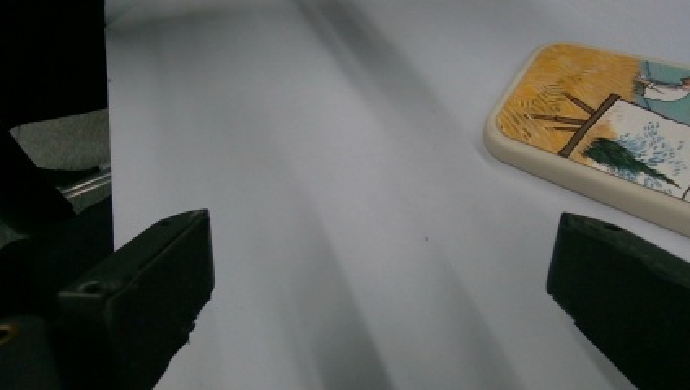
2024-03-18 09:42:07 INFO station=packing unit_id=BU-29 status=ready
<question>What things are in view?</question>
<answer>Two dark gripper fingers, a patterned case-like object, a white surface</answer>
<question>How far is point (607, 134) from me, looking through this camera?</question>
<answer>The image puts point (607, 134) at a depth of 5.7in.</answer>
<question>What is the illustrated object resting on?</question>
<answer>On the white surface</answer>
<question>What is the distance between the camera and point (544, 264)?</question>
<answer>The depth of point (544, 264) is 5.2in.</answer>
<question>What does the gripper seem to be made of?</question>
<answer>Its fingers look like black plastic or rubber.</answer>
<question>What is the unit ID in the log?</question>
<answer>BU-29</answer>
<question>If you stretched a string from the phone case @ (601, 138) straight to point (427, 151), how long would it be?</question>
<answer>Measured in 3D, the distance from the phone case @ (601, 138) to point (427, 151) is 2.8in.</answer>
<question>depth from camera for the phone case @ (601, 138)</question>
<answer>As far as I can tell, the phone case @ (601, 138) is 5.7in from the camera.</answer>
